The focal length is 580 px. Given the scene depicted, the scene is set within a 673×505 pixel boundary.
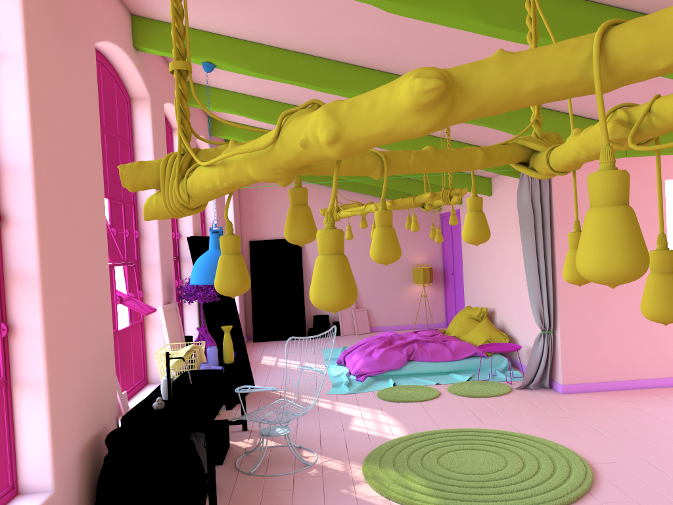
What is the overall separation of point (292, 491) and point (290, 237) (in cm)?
359

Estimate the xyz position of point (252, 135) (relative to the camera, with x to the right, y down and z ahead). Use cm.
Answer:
(-133, -197, 925)

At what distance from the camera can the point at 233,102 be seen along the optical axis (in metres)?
7.24

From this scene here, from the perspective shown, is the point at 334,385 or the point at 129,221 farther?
the point at 334,385

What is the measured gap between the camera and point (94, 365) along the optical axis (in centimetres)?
386

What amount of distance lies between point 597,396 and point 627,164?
2.85 metres

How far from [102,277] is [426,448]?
10.6 feet

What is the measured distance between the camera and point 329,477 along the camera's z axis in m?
4.98

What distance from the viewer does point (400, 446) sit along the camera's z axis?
18.0 feet

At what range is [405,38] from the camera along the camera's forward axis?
444cm

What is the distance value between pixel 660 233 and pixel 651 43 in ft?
2.11

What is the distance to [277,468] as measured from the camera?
524 centimetres

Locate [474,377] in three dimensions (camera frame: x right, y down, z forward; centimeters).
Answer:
(197, 168, 830)

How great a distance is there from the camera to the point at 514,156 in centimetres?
209

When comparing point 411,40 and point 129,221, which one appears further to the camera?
point 129,221

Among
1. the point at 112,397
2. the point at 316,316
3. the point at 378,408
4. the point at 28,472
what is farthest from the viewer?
the point at 316,316

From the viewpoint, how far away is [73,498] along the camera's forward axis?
135 inches

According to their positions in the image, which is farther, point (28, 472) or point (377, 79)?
point (377, 79)

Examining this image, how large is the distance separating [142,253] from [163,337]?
33.8 inches

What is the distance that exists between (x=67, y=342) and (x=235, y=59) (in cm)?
298

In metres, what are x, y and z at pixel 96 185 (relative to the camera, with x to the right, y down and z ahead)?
(-1.68, -0.52, 4.09)

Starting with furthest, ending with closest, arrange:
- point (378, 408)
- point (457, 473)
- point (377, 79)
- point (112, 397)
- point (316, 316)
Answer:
point (316, 316)
point (378, 408)
point (377, 79)
point (457, 473)
point (112, 397)

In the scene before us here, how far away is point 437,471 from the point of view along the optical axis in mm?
4840
